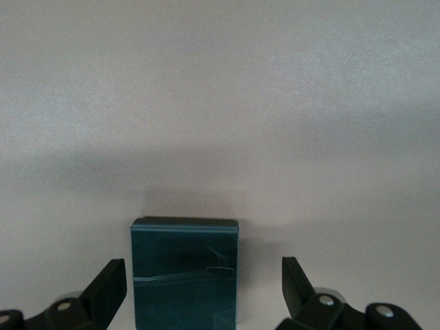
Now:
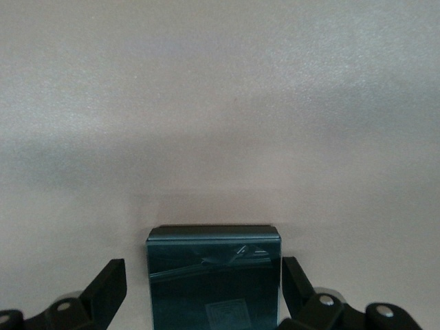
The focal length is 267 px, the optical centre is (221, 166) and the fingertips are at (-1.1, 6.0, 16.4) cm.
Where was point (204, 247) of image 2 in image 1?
[179, 235]
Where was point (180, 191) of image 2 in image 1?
[161, 189]
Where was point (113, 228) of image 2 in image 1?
[104, 218]
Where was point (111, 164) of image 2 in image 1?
[106, 165]
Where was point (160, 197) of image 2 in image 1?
[145, 193]
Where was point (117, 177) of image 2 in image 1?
[111, 176]
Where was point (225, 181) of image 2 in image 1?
[199, 182]
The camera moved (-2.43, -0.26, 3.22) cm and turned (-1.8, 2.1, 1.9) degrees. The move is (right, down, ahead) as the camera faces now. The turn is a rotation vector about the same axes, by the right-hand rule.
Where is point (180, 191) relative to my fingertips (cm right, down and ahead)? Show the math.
In image 1: (161, 189)
Lens distortion: small
With the camera's turn undone = (161, 189) rotated by (1.8, -2.1, -1.9) degrees = (151, 183)
Parallax in x = 151 - 180 = -29 px
Pixels from centre = 151 - 221 = -70 px
Depth = (focal length * move right - pixels from centre * move ahead) / parallax = (267 * (-2.43) - (-70) * 3.22) / (-29) = (-648.81 - (-225.4)) / (-29) = -423.41 / (-29) = 14.6 cm
Right of the camera = (x - centre x) * depth / focal length = (180 - 221) * 14.6 / 267 = -2.2 cm
Down from the camera = (y - centre y) * depth / focal length = (191 - 166) * 14.6 / 267 = 1.4 cm
Offset = (right, down, depth) - fingertips = (-2.2, 1.4, 14.6) - (-1.1, 6.0, 16.4) = (-1.1, -4.6, -1.8) cm
If I closed now, would that point be between the fingertips? no
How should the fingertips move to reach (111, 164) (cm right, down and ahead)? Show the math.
In image 1: (106, 165)
Lens distortion: small
With the camera's turn undone = (106, 165) rotated by (1.8, -2.1, -1.9) degrees = (94, 161)
Parallax in x = 94 - 111 = -17 px
Pixels from centre = 94 - 221 = -127 px
Depth = (focal length * move right - pixels from centre * move ahead) / parallax = (267 * (-2.43) - (-127) * 3.22) / (-17) = (-648.81 - (-408.94)) / (-17) = -239.87 / (-17) = 14.1 cm
Right of the camera = (x - centre x) * depth / focal length = (111 - 221) * 14.1 / 267 = -5.8 cm
Down from the camera = (y - centre y) * depth / focal length = (164 - 166) * 14.1 / 267 = -0.1 cm
Offset = (right, down, depth) - fingertips = (-5.8, -0.1, 14.1) - (-1.1, 6.0, 16.4) = (-4.7, -6.1, -2.3) cm
If I closed now, would that point be between the fingertips? no
